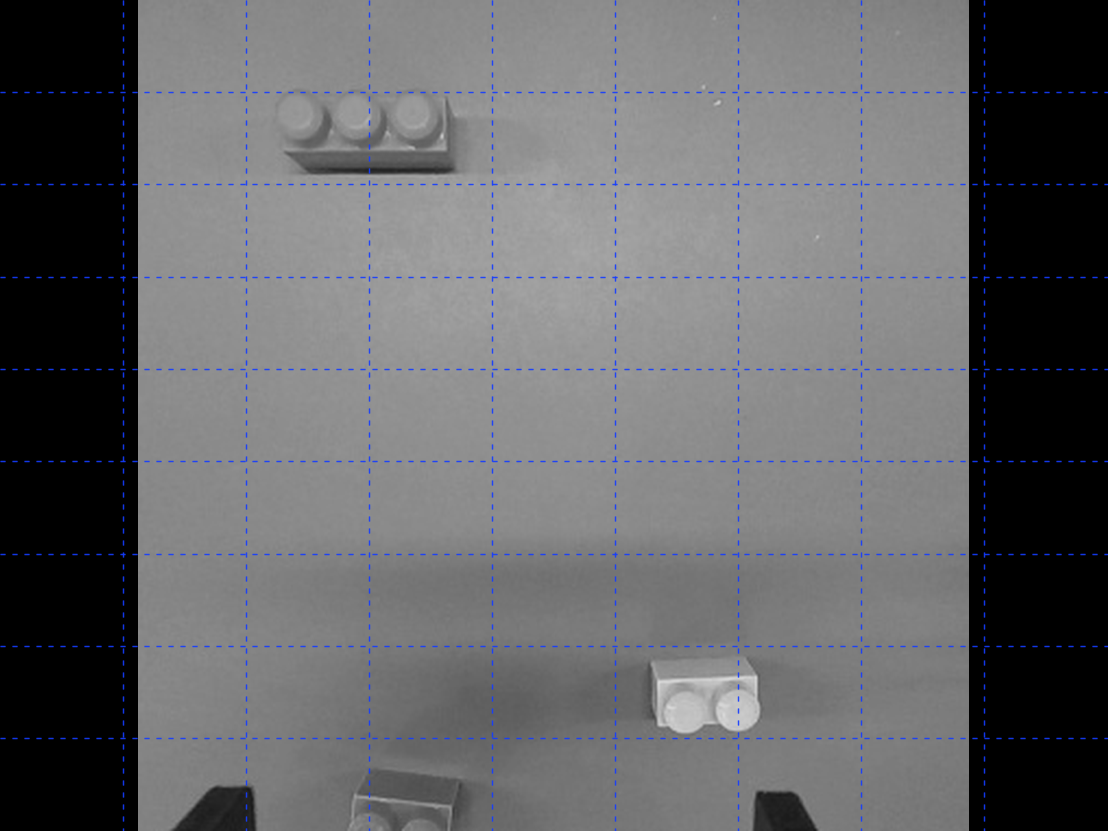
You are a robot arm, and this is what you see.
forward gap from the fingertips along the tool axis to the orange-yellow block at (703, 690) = 34.7 centimetres.
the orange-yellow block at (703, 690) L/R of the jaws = Right.
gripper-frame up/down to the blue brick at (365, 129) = 23.5 centimetres up.
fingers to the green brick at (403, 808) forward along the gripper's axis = 35.0 centimetres.
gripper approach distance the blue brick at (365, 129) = 32.5 centimetres.
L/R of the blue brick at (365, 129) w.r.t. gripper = Left.
